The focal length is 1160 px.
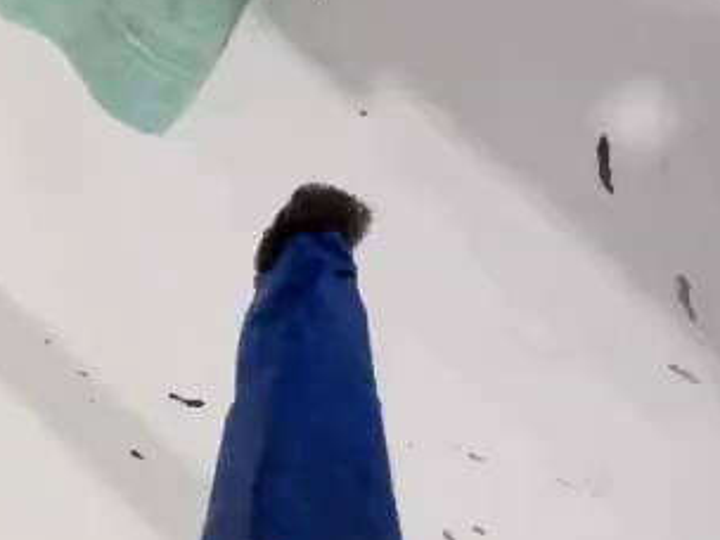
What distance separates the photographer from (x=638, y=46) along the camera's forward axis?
19.9 cm

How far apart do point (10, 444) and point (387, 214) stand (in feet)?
0.53

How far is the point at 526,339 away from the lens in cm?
23.3

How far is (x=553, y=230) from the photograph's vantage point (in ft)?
0.72

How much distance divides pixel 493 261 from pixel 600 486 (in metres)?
0.05

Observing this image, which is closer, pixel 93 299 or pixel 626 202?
pixel 626 202

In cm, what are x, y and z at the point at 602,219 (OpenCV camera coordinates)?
(4.4, -0.9, 21.6)

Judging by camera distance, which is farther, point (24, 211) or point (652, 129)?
point (24, 211)

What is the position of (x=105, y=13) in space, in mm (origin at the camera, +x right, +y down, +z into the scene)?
(-55, -55, 248)

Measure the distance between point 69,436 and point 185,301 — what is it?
75mm

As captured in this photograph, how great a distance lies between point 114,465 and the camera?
1.032 feet

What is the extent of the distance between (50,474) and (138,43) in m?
0.15

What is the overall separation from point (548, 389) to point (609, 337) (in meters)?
0.02

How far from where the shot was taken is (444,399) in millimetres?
248

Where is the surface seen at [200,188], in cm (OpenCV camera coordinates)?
(-3.5, -1.8, 25.3)

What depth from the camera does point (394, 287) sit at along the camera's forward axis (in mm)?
239

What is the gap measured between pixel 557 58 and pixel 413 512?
0.11m

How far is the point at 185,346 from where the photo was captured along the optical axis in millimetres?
278

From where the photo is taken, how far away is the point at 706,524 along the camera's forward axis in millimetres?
238

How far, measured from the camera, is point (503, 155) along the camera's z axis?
217mm

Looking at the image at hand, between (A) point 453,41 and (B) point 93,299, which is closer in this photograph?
(A) point 453,41
